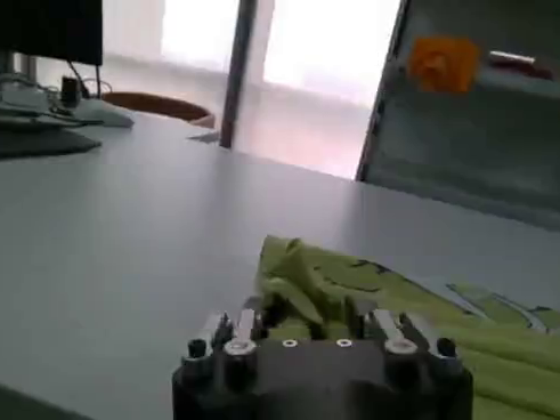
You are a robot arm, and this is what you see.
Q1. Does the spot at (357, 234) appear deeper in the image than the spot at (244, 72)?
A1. no

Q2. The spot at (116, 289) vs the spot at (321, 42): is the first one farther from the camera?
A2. no

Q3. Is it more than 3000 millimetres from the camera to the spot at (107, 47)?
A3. no

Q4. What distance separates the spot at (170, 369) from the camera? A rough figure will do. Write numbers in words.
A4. one hundred sixty-eight millimetres

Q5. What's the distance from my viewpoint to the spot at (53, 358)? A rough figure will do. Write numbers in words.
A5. one hundred sixty-two millimetres

